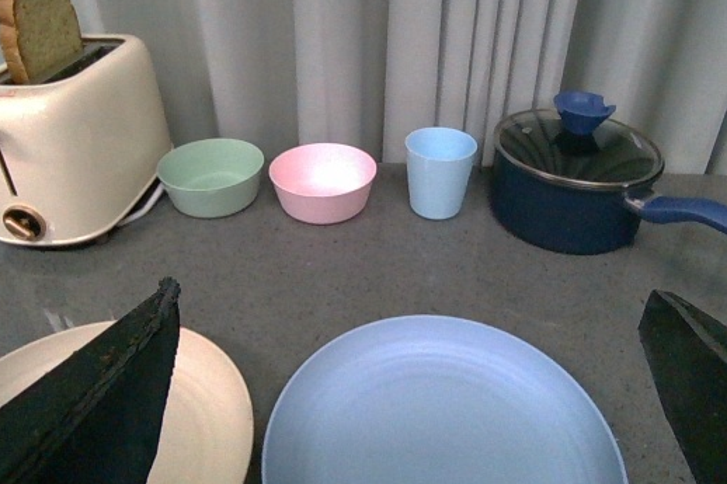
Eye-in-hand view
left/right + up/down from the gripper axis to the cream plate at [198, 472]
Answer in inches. 4.3 in to the left; 10.1 in down.
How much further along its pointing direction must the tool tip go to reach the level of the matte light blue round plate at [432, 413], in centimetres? Roughly 17.9 cm.
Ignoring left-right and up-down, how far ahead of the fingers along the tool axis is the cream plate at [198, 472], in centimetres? Roughly 13.0 cm.
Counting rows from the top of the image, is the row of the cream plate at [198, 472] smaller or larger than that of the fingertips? Larger.
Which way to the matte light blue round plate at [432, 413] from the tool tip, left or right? Right.
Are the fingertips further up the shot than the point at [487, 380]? Yes.
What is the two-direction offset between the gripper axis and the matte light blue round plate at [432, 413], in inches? 1.7 in to the right; 10.4 in down.
